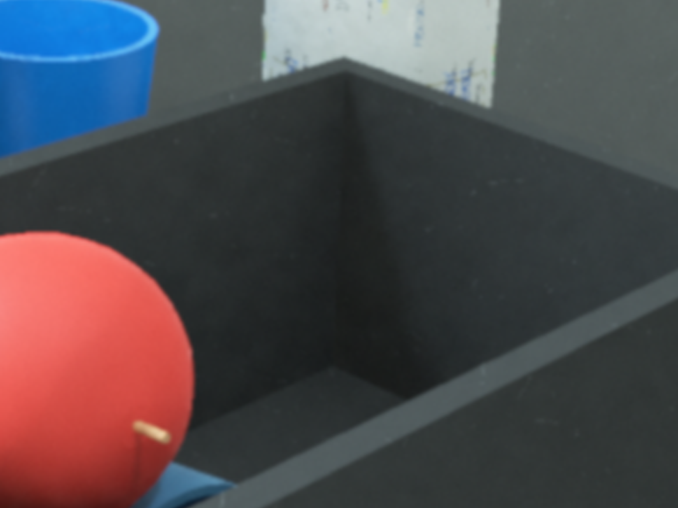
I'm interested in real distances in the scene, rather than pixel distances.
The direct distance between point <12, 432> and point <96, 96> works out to 0.320 metres.
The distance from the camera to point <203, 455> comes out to 0.730 metres.
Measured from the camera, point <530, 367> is 0.543 metres away.
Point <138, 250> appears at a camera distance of 0.698 metres.
